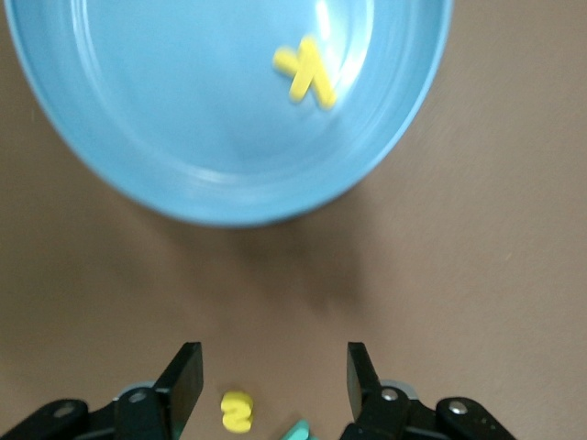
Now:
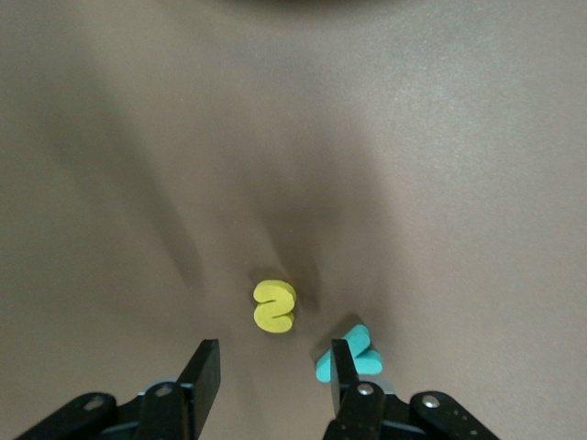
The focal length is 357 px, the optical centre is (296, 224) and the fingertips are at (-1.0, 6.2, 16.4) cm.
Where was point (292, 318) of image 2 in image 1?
[250, 422]
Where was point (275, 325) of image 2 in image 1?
[239, 427]
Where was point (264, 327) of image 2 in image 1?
[231, 428]
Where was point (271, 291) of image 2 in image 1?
[234, 402]
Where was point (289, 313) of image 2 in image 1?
[248, 418]
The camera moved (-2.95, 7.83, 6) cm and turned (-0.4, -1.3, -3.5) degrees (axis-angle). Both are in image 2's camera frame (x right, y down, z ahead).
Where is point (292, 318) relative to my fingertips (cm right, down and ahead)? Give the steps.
In image 1: (250, 422)
Lens distortion: small
Without the rotation = (250, 422) rotated by (0.4, 1.3, 3.5) degrees = (247, 415)
Disparity in y = 415 − 318 = 97 px
Pixels from centre = 415 − 224 = 191 px
Depth = (focal length × move down − pixels from centre × move ahead) ÷ disparity = (357 × 7.83 − 191 × 6) ÷ 97 = (2795.31 − 1146) ÷ 97 = 1649.31 ÷ 97 = 17.0 cm
Right of the camera = (x − centre x) × depth ÷ focal length = (292 − 296) × 17.0 ÷ 357 = -0.2 cm
Down from the camera = (y − centre y) × depth ÷ focal length = (318 − 224) × 17.0 ÷ 357 = 4.5 cm
Offset = (right, down, depth) − fingertips = (-0.2, 4.5, 17.0) − (-1.0, 6.2, 16.4) = (0.8, -1.7, 0.6) cm
Between the fingers? maybe
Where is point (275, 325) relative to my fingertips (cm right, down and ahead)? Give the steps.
In image 1: (239, 427)
Lens distortion: small
Without the rotation = (239, 427) rotated by (0.4, 1.3, 3.5) degrees = (235, 419)
Disparity in y = 419 − 325 = 94 px
Pixels from centre = 419 − 224 = 195 px
Depth = (focal length × move down − pixels from centre × move ahead) ÷ disparity = (357 × 7.83 − 195 × 6) ÷ 94 = (2795.31 − 1170) ÷ 94 = 1625.31 ÷ 94 = 17.3 cm
Right of the camera = (x − centre x) × depth ÷ focal length = (275 − 296) × 17.3 ÷ 357 = -1.0 cm
Down from the camera = (y − centre y) × depth ÷ focal length = (325 − 224) × 17.3 ÷ 357 = 4.9 cm
Offset = (right, down, depth) − fingertips = (-1.0, 4.9, 17.3) − (-1.0, 6.2, 16.4) = (0.0, -1.3, 0.9) cm
Between the fingers? maybe
